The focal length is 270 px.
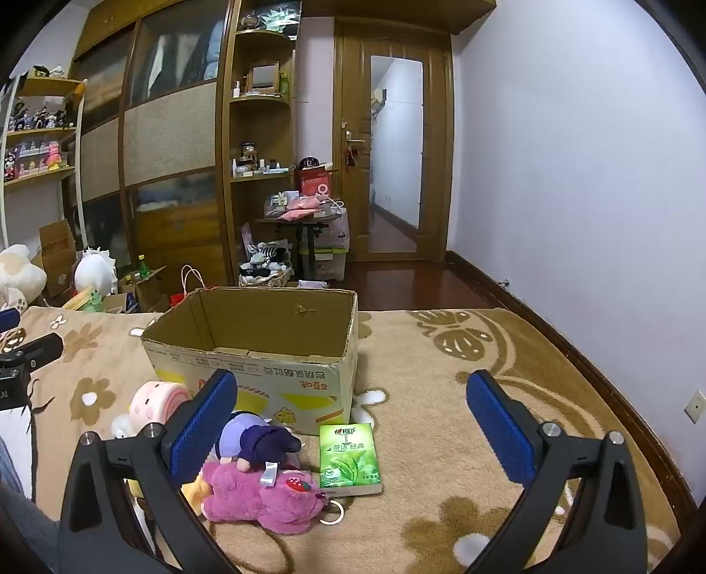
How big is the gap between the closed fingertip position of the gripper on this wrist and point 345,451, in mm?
140

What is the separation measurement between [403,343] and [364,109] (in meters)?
1.84

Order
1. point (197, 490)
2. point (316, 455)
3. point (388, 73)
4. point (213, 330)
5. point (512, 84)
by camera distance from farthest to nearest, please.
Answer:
1. point (388, 73)
2. point (512, 84)
3. point (213, 330)
4. point (316, 455)
5. point (197, 490)

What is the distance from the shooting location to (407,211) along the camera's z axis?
203.1cm

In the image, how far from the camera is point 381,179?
6.279 ft

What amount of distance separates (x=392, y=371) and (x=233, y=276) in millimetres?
1263

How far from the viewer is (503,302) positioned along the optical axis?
1.46m

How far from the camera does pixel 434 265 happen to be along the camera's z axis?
2.15 metres

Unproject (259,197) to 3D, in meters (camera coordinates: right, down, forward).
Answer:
(-0.539, -0.554, 1.449)

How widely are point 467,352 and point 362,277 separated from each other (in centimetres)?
149.8

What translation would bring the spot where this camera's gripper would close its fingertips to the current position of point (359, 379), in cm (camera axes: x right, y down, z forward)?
(0.9, 7.9, 22.4)

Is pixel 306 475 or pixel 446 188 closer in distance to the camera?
pixel 306 475

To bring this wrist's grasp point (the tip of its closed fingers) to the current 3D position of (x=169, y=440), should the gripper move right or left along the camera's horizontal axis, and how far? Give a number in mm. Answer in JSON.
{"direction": "left", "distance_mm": 53}

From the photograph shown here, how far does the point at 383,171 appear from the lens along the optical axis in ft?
6.18

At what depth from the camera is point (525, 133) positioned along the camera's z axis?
1.06 metres

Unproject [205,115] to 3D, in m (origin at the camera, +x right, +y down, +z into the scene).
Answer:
(-0.744, -0.901, 1.015)

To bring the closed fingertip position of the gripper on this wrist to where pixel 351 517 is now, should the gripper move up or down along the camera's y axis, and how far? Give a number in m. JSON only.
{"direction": "down", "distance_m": 0.160}

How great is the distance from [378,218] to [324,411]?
6.368ft

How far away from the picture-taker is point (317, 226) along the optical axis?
1.31 meters

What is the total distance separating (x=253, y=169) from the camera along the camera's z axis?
4.316 feet

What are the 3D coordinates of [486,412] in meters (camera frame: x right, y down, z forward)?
(0.047, 0.042, 0.081)

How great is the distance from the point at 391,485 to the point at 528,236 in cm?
142.7

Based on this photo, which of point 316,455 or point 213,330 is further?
point 213,330

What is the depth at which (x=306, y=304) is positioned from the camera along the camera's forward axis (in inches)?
14.18

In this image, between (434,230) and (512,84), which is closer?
(512,84)

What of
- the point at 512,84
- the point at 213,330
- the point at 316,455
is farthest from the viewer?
the point at 512,84

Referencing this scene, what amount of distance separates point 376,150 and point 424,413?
1941 millimetres
